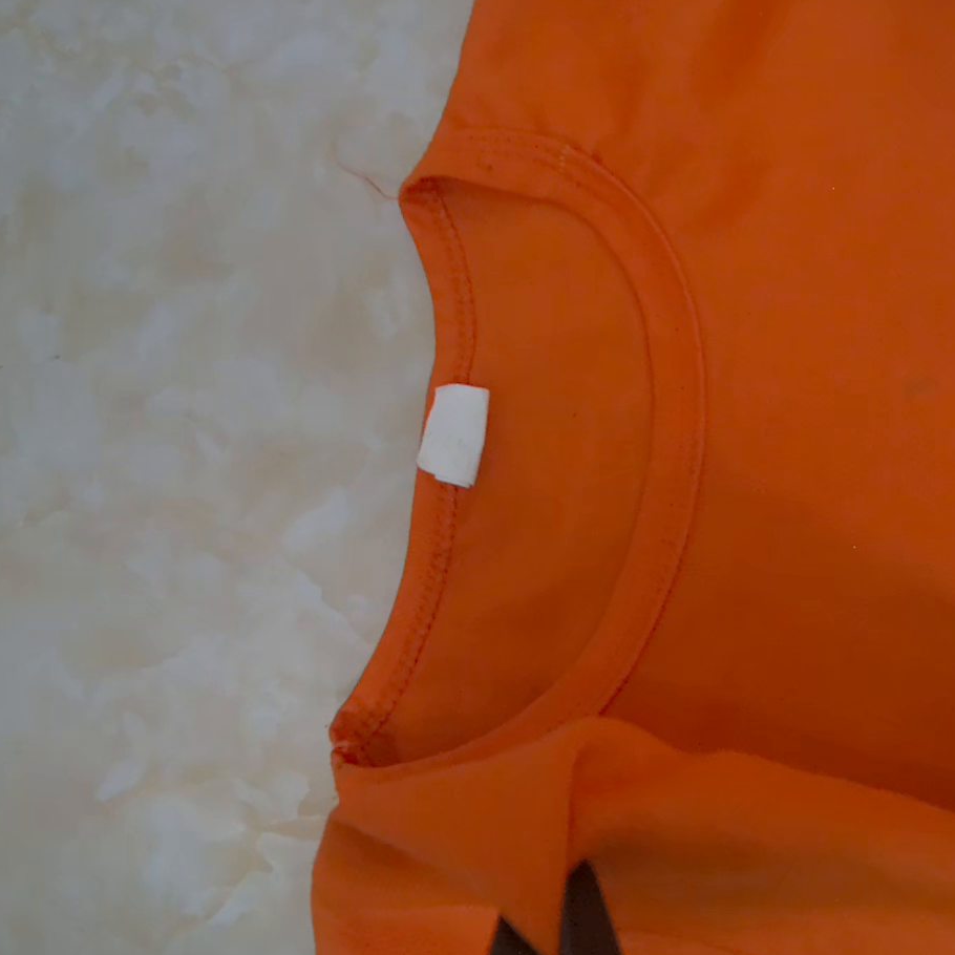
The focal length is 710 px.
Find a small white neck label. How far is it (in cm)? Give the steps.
Location: (457, 422)
Edge pixels: (443, 482), (464, 385)
Span in the image = √((464 - 443)² + (482 - 385)²) = 99 px
Actual span ≈ 2.5 cm
Distance = focal length · actual span / span in the image = 710 · 2.5 / 99 = 17.9 cm
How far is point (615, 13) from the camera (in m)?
0.190
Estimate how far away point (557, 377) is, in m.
0.190
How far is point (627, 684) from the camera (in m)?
0.179
